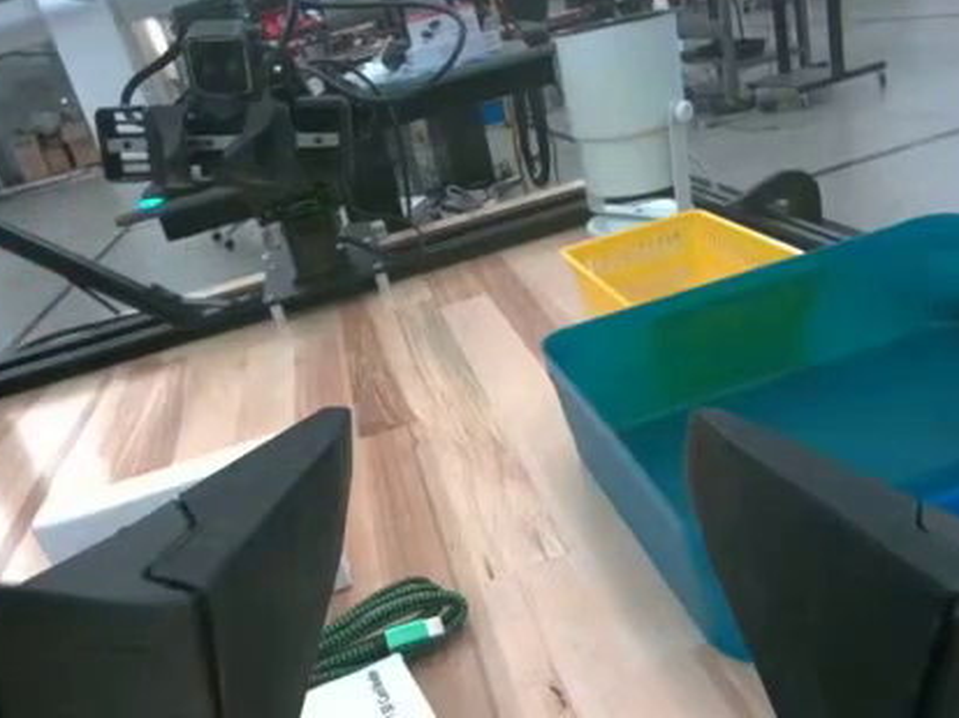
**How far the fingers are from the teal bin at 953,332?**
Roughly 0.42 metres.

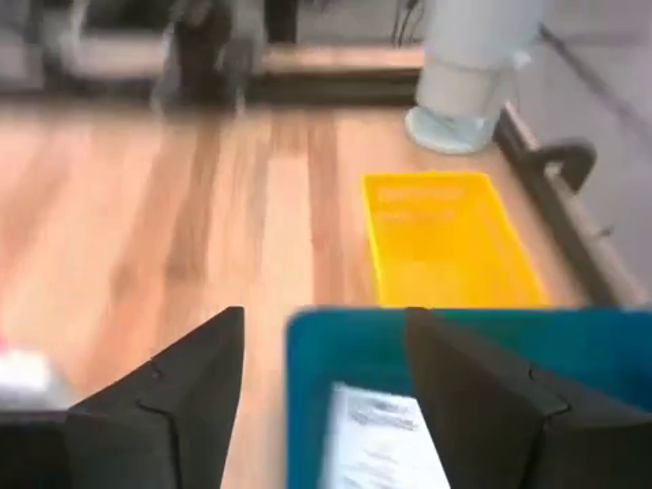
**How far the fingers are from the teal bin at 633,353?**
Roughly 0.30 metres.

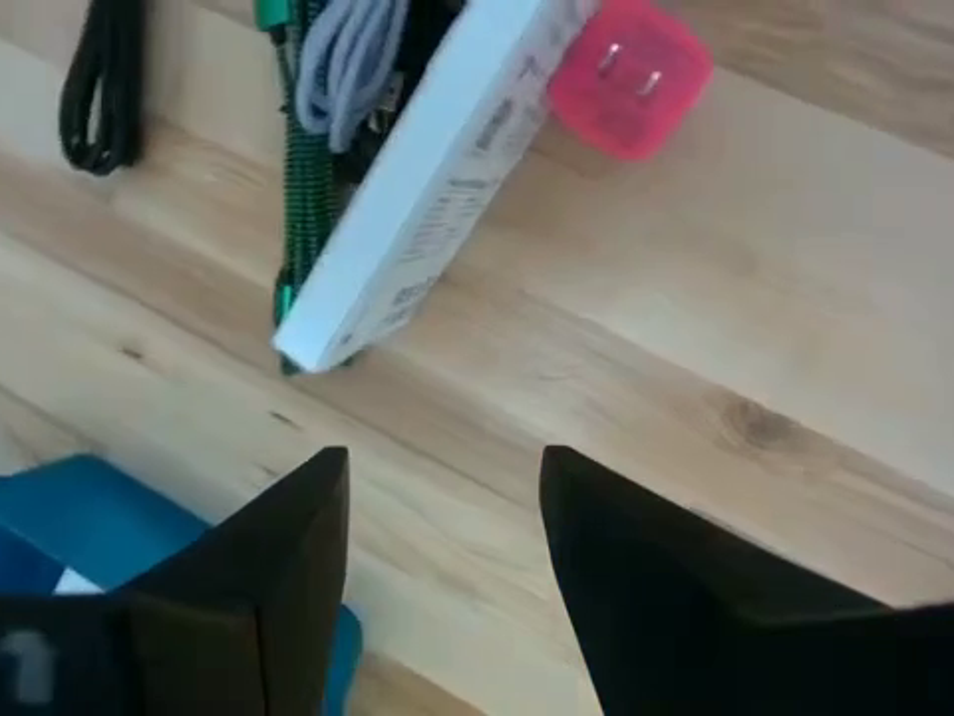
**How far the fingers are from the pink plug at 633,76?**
Roughly 0.12 metres.

